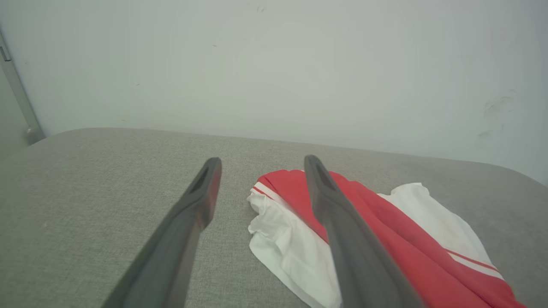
Depth reading at the point at column 458, row 197? Measure in cm.
around 33.4 cm
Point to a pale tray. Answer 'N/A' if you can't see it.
N/A
grey fabric-covered table visible?
yes
Guess how far the point at column 357, row 12 is from the lens. Measure in cm.
around 48.8 cm
